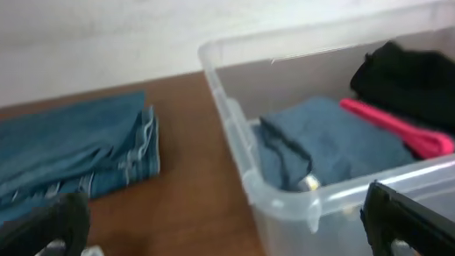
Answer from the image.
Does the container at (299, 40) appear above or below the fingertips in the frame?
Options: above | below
above

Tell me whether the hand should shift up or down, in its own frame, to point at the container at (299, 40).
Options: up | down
down

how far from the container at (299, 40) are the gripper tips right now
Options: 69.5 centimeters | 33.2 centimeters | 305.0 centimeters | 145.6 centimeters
33.2 centimeters

